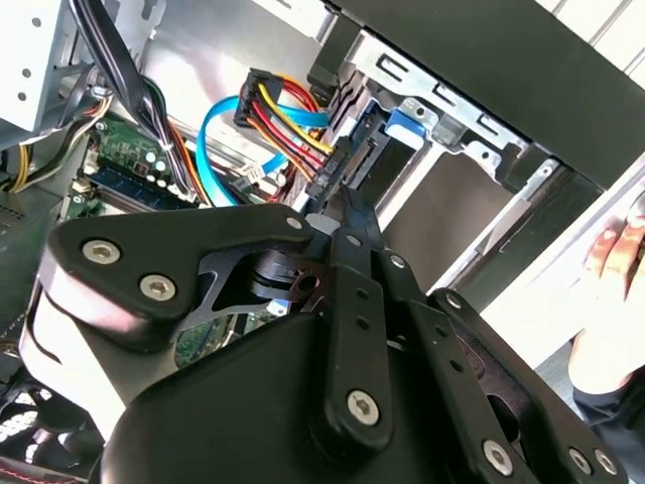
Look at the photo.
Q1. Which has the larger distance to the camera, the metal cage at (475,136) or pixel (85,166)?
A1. Pixel (85,166)

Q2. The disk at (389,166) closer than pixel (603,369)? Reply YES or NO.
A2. YES

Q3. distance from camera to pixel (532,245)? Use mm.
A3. Around 179 mm

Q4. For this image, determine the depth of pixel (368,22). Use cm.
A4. Around 13.7 cm

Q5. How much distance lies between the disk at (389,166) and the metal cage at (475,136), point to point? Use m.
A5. Around 0.039 m

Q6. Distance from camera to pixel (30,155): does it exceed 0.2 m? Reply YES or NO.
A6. YES

